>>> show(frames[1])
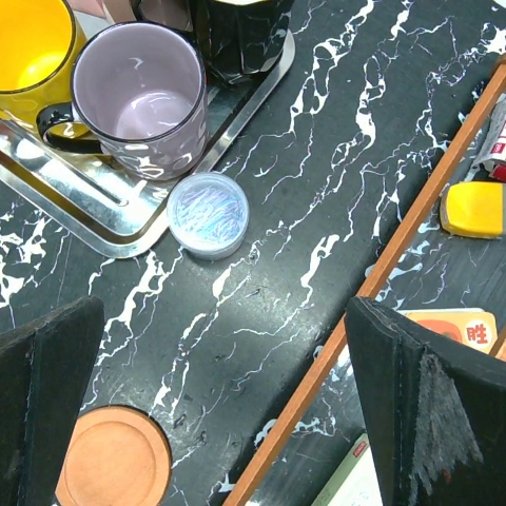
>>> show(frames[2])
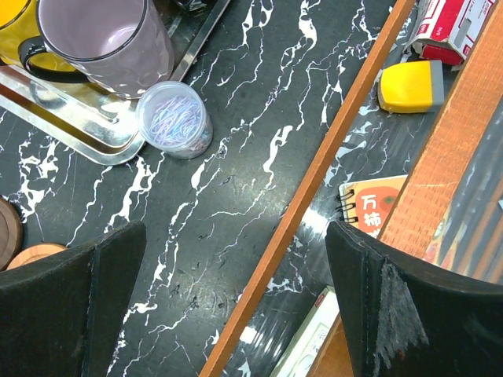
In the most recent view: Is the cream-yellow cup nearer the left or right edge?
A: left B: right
A

